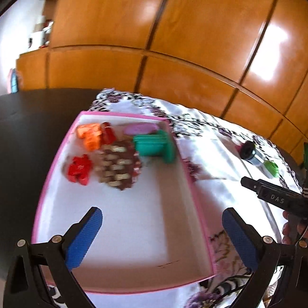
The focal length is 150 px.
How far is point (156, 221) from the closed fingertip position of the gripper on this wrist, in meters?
0.06

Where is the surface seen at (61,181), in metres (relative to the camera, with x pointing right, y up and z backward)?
(-0.133, -0.036, -0.176)

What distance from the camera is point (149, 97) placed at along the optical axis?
0.48m

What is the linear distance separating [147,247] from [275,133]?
90.6cm

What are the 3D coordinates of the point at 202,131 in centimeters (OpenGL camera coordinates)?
(13.3, 6.2, -38.1)

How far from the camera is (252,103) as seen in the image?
52.8 cm

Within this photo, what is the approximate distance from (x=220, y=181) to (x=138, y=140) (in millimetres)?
172

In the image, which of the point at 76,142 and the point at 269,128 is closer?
the point at 76,142

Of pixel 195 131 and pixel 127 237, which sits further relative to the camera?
pixel 195 131

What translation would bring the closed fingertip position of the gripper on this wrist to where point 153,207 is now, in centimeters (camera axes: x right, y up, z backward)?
(-0.7, -2.6, -5.7)

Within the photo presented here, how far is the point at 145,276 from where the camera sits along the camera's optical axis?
0.12m

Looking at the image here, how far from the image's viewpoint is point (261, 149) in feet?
1.52

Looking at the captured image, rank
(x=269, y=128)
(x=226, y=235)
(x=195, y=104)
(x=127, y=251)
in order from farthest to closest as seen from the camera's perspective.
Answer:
1. (x=269, y=128)
2. (x=195, y=104)
3. (x=226, y=235)
4. (x=127, y=251)

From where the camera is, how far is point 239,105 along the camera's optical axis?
54.3 centimetres

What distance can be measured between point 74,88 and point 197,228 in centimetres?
56.1

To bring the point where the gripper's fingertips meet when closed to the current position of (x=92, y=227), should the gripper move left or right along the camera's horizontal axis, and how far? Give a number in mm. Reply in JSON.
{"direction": "left", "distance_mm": 51}

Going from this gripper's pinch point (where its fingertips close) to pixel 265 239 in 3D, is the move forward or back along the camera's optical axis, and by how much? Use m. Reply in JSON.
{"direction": "back", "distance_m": 0.073}

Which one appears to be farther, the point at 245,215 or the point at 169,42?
the point at 169,42

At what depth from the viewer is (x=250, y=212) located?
0.705 ft

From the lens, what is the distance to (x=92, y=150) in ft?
0.76

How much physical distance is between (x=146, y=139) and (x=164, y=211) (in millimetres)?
114

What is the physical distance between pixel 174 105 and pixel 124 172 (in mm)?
362

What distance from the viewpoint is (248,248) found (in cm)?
5.7

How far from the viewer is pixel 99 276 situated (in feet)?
0.34

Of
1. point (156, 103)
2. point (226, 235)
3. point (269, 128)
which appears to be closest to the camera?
point (226, 235)

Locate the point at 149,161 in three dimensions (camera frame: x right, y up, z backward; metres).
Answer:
(-0.008, -0.012, -0.246)

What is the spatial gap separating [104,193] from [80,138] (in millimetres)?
127
